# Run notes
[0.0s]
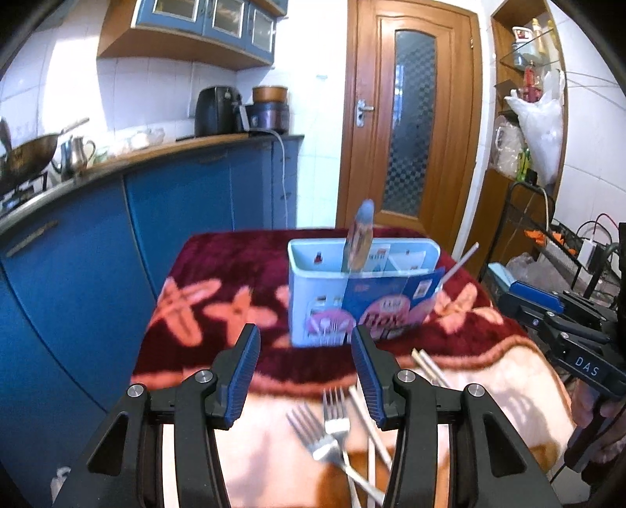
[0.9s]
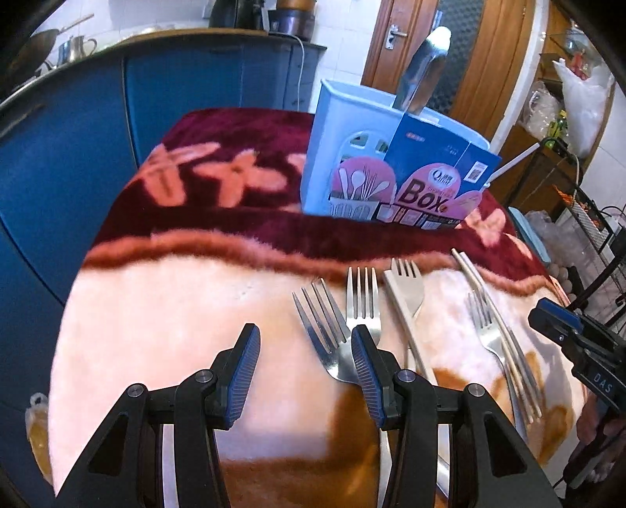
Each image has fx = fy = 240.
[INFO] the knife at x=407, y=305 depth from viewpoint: 16 centimeters.
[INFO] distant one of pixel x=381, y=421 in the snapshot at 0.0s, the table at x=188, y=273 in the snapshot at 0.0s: The table at x=188, y=273 in the snapshot at 0.0s.
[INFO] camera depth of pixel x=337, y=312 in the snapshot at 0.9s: 15 centimeters.
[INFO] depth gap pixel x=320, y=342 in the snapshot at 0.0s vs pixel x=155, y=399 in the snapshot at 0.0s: 21 centimeters.
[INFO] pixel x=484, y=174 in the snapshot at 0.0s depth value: 106 centimeters.
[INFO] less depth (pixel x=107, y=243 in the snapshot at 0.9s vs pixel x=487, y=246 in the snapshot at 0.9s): Pixel x=107, y=243 in the snapshot at 0.9s.
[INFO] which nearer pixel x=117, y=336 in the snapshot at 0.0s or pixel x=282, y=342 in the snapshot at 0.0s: Pixel x=282, y=342 in the snapshot at 0.0s.
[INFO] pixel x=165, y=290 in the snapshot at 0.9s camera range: 14 centimeters.
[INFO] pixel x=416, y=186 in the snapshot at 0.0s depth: 138 centimeters.
